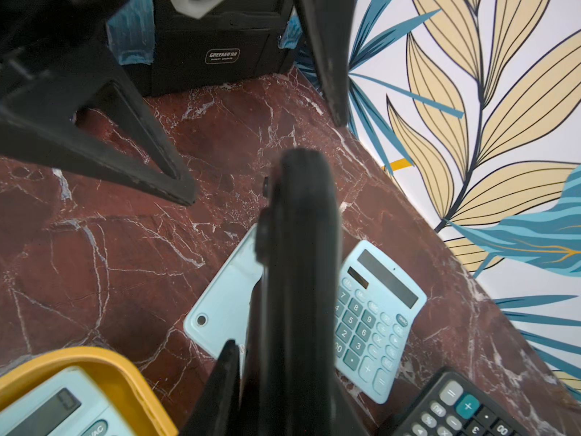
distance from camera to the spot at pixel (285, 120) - 17.4 in
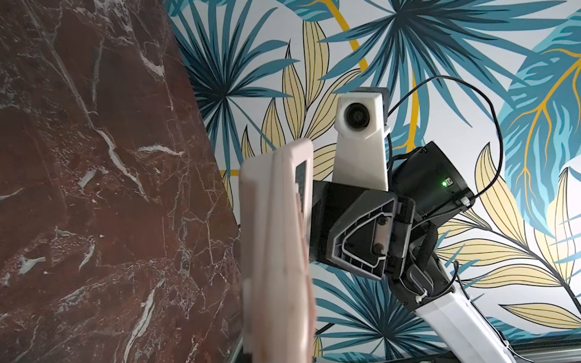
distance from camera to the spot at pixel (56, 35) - 14.0 in
